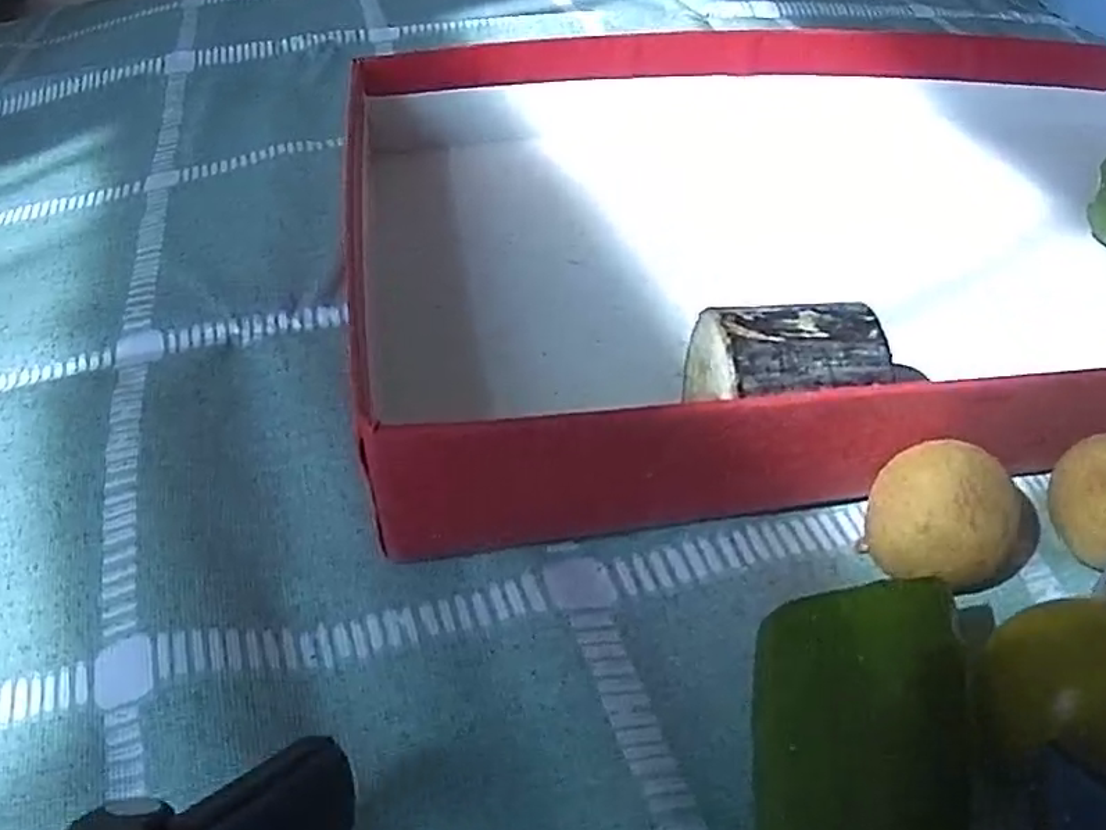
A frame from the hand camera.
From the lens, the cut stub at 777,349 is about 19.3 cm away.
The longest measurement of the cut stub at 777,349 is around 4.0 cm.
